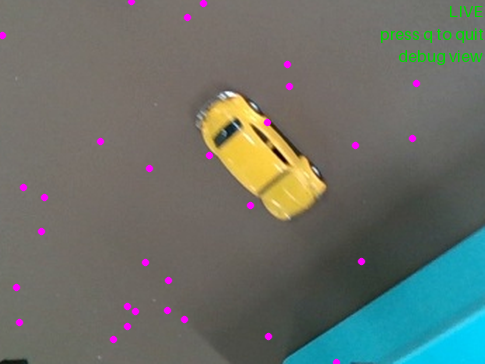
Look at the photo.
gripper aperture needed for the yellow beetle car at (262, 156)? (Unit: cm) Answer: 4.9 centimetres
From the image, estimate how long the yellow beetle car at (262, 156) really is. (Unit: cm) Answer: 11.1 centimetres
